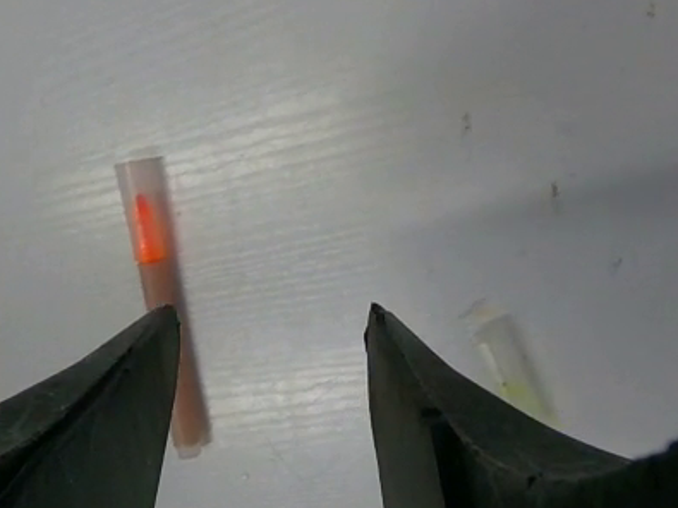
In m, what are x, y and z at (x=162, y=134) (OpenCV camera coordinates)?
(-0.067, -0.045, 0.250)

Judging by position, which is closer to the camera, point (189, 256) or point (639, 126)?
point (639, 126)

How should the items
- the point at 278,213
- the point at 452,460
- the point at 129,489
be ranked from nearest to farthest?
the point at 452,460 → the point at 129,489 → the point at 278,213

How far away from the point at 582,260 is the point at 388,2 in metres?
0.10

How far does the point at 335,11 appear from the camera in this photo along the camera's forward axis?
0.23m

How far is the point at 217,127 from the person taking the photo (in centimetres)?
24.4

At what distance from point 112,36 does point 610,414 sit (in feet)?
0.73

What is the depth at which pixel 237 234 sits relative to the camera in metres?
0.25

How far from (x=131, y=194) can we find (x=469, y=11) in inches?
5.52

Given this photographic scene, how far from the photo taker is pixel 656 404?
22.8 cm

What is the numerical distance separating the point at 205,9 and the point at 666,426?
212 mm

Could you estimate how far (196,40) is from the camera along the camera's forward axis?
239 mm

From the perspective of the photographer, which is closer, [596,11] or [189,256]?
[596,11]

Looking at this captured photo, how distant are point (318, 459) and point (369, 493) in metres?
0.02

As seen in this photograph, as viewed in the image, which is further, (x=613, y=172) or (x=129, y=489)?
(x=613, y=172)

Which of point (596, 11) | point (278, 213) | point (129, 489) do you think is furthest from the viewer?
point (278, 213)

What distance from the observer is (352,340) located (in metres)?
0.25

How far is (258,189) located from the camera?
245 mm

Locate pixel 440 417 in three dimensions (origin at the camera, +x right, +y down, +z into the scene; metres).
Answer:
(0.013, 0.021, 0.089)

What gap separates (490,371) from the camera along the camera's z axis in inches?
9.40

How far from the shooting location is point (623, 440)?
233 mm

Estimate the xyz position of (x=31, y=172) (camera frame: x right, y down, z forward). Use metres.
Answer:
(-0.126, -0.033, 0.267)

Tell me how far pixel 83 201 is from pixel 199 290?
6.0cm
